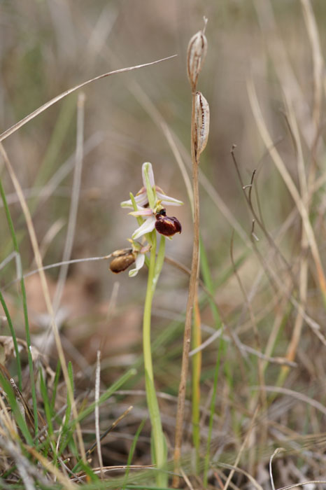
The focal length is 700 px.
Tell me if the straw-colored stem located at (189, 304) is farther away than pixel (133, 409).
No
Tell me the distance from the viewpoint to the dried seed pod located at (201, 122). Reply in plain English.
Somewhere near 26.0 centimetres.
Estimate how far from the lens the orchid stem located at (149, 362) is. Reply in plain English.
Roughly 28.6 centimetres from the viewpoint.
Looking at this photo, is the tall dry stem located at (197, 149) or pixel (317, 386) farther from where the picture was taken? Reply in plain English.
Farther: pixel (317, 386)
